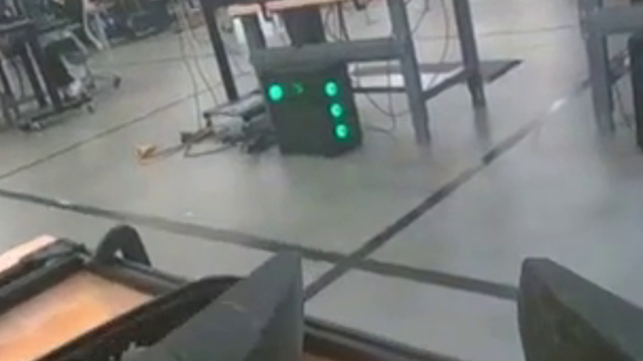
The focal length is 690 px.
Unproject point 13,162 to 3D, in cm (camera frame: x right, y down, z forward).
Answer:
(-199.0, -11.7, 452.7)

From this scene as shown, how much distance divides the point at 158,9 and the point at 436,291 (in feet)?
12.114

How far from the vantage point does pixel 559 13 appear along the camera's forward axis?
483.5 centimetres

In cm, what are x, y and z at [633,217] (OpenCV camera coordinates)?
(108.4, 12.9, 232.8)

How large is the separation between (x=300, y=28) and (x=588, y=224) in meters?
1.924

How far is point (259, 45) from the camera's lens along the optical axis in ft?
12.357

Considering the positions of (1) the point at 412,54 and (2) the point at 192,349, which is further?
(1) the point at 412,54

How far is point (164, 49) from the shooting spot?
5.229m

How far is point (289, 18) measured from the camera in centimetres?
365.1

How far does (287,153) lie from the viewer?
3846mm

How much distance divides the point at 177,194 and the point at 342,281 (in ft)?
5.192

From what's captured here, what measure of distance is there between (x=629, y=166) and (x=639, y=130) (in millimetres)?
175

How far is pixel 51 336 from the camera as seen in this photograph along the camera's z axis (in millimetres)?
638

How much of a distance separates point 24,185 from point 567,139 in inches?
125.61

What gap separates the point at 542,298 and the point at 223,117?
13.725ft

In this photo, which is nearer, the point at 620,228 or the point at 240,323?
the point at 240,323

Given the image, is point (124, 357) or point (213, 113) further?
point (213, 113)

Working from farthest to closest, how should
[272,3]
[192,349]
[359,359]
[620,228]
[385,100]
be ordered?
[385,100], [272,3], [620,228], [359,359], [192,349]

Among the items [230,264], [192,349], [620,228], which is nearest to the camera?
[192,349]

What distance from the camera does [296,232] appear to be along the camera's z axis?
2.863 m

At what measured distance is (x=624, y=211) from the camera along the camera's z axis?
237.4 centimetres

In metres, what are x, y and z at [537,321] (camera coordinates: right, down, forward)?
(0.032, 0.021, 0.100)

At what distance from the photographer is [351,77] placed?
12.487 feet
